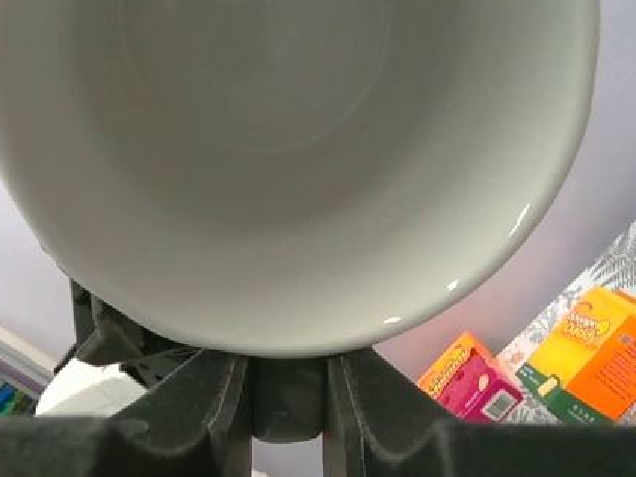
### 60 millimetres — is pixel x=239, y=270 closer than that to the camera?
no

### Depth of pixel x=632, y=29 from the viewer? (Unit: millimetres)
702 millimetres

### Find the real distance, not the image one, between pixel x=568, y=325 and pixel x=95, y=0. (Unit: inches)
22.8 inches

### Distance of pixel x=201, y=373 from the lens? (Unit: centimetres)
9.6 centimetres

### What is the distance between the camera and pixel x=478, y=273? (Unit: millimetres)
104 millimetres

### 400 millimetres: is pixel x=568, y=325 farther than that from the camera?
yes

